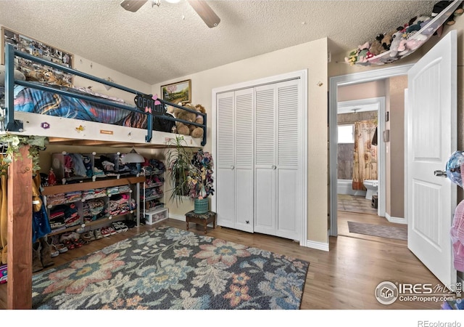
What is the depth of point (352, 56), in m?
2.318
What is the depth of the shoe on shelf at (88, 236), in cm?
245.5
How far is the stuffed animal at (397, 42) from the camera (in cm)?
192.7
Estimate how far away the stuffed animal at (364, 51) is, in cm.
219.9
